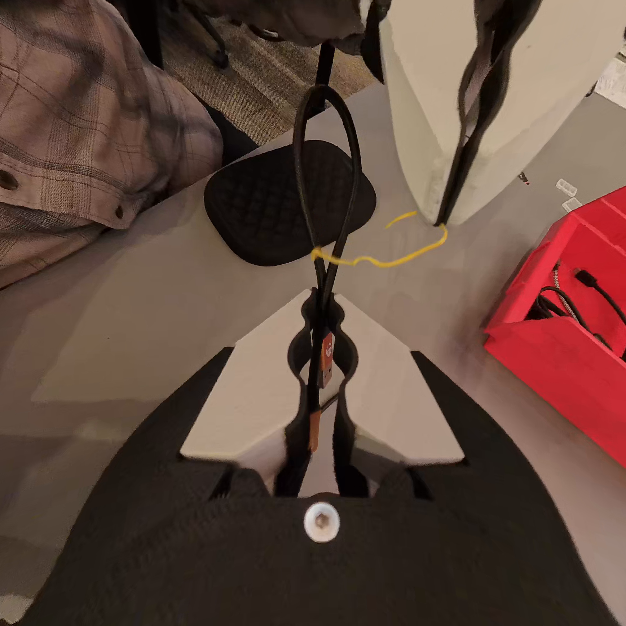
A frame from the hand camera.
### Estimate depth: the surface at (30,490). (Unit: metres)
around 0.20 m

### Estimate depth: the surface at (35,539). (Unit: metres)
around 0.19 m

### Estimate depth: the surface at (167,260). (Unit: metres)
around 0.29 m

